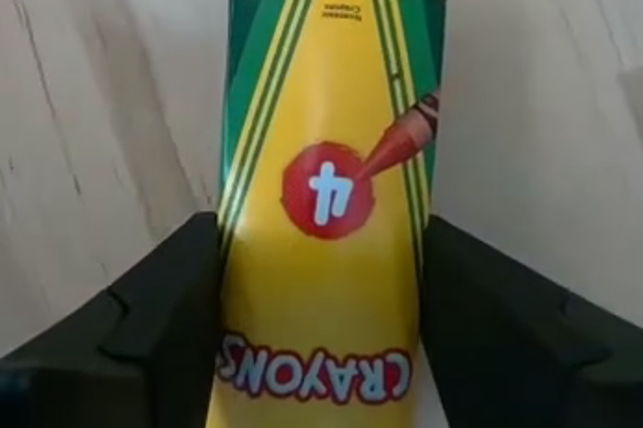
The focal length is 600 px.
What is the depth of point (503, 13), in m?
0.104
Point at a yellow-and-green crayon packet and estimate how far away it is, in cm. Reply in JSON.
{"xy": [336, 43], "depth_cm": 8.8}
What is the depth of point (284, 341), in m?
0.086
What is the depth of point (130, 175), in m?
0.101
